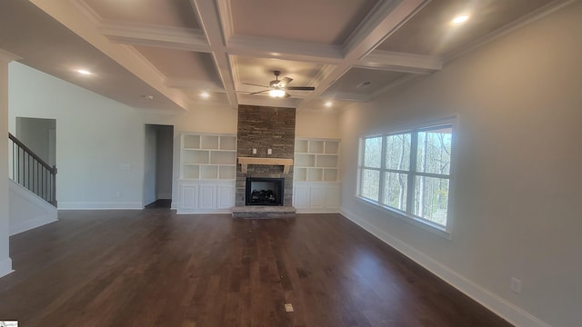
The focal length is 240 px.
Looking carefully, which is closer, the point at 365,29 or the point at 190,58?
the point at 365,29

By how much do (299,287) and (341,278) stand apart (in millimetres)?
597

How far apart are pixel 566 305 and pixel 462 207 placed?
46.9 inches

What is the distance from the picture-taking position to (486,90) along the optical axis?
273cm

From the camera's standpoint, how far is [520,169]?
7.74 ft

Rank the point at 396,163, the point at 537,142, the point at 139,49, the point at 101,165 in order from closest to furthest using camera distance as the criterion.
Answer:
the point at 537,142, the point at 139,49, the point at 396,163, the point at 101,165

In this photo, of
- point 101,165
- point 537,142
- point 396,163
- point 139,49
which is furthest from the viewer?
point 101,165

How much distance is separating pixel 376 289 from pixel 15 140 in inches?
247

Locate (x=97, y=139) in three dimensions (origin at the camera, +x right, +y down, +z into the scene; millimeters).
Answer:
(-4864, -607, 6133)

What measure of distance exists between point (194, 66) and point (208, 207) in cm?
364

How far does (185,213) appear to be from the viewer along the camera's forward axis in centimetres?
607

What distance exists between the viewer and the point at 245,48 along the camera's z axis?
2844 mm

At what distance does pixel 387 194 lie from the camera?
4.73 m

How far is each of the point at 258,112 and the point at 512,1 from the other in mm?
5124

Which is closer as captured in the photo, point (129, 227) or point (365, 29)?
point (365, 29)

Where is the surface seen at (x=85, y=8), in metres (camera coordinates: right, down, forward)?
(-1.96, -1.48, 2.32)

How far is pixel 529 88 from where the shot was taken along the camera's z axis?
230 centimetres

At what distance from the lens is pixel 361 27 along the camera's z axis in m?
2.53

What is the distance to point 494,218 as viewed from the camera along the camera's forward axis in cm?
261

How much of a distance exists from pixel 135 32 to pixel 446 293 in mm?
4590

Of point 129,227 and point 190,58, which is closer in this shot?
point 190,58

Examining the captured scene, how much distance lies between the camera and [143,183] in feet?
21.1

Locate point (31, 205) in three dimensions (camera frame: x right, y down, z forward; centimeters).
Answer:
(-481, 78, 452)
